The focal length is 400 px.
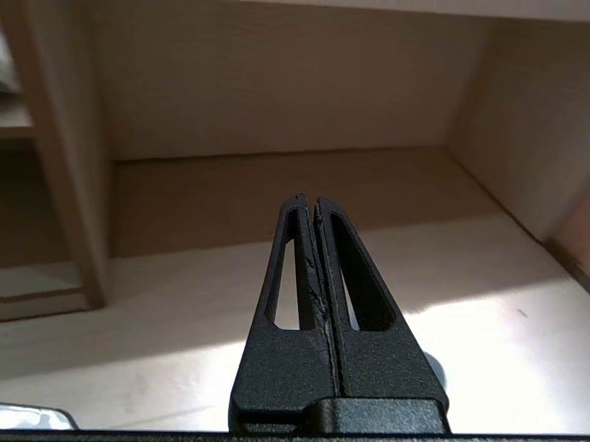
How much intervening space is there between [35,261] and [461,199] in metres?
1.207

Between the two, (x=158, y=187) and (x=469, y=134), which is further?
(x=469, y=134)

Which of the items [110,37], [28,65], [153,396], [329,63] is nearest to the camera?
[28,65]

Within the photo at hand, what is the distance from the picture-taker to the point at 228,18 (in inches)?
39.88

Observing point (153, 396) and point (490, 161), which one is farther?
point (490, 161)

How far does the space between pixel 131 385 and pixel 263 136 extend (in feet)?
2.762

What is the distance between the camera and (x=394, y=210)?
3.989 feet

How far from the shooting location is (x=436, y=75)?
133.4 cm

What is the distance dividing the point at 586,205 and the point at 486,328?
0.449 metres

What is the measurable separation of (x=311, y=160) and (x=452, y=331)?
2.275ft

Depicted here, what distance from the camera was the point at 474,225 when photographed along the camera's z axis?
1.218 metres

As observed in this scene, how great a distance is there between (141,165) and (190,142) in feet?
0.546

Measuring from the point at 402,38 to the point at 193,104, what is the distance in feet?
2.159

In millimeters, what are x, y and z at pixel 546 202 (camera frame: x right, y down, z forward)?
(724, -52, 1156)

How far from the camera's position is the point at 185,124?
117.8 cm

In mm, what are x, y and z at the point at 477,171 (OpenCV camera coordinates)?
(628, -171, 1383)

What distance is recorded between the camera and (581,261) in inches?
43.29

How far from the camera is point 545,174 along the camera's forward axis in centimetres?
114.7

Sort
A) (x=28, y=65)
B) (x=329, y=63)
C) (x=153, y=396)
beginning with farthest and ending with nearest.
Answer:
1. (x=329, y=63)
2. (x=153, y=396)
3. (x=28, y=65)

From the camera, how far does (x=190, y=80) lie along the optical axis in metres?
1.093

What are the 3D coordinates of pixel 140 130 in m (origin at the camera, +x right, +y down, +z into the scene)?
(-0.455, -0.267, 1.148)

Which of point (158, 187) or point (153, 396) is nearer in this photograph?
point (153, 396)

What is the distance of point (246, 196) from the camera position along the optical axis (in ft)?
3.804
